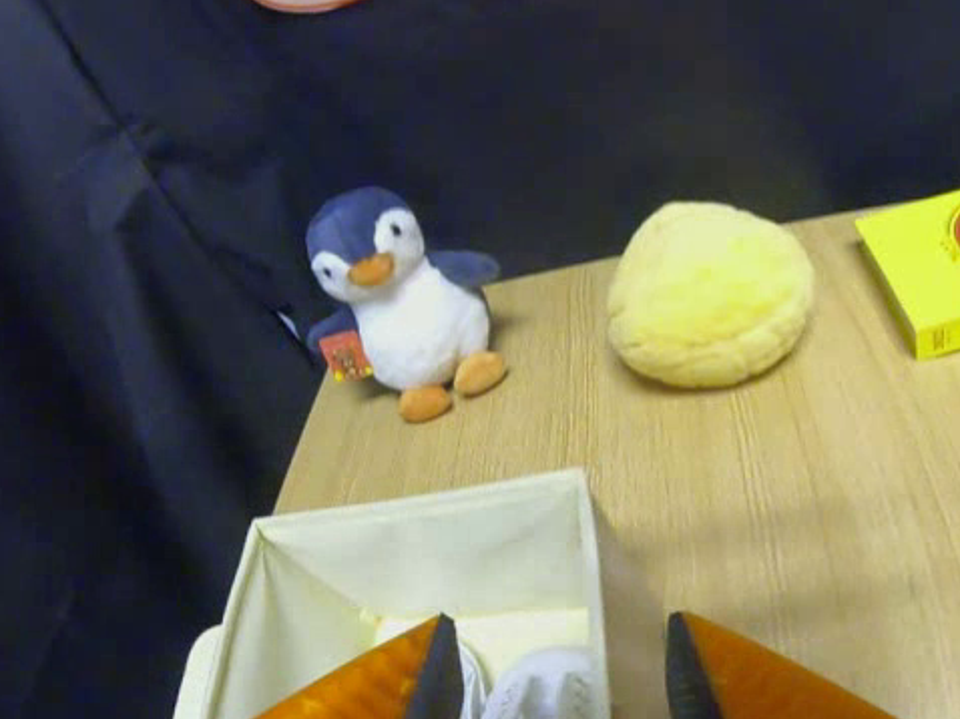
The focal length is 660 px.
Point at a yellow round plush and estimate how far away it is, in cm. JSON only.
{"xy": [707, 296], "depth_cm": 45.7}
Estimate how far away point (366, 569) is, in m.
0.354
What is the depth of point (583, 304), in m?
0.635
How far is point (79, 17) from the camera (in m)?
0.601
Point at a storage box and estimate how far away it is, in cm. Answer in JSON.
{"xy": [495, 557], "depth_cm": 33.5}
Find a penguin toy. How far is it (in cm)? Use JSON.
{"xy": [414, 300], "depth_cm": 54.8}
